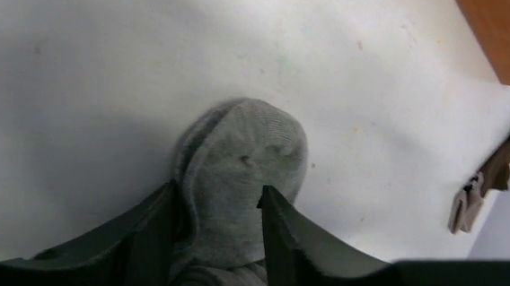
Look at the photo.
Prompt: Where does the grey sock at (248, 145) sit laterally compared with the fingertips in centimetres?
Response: 1.3 centimeters right.

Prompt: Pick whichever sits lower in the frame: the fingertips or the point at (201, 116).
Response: The fingertips.

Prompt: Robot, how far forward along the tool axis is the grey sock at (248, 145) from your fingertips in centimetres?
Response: About 1.8 centimeters.

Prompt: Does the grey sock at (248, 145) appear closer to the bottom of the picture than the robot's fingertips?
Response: No.

